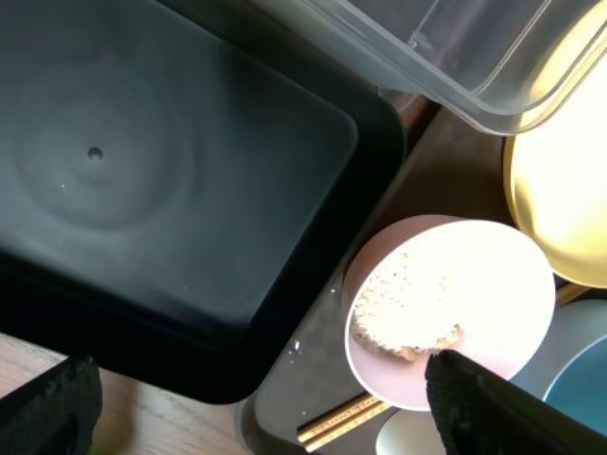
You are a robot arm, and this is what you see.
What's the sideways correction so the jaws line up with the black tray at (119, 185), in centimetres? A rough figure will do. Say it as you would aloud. Left by eight centimetres.
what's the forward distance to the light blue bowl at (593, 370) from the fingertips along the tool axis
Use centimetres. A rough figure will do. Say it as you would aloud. Sixteen centimetres.
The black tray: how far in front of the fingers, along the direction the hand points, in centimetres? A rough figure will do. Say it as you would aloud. Fourteen centimetres.
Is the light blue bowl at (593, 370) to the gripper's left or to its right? Right.
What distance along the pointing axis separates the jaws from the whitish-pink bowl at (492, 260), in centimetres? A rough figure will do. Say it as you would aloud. Fourteen centimetres.
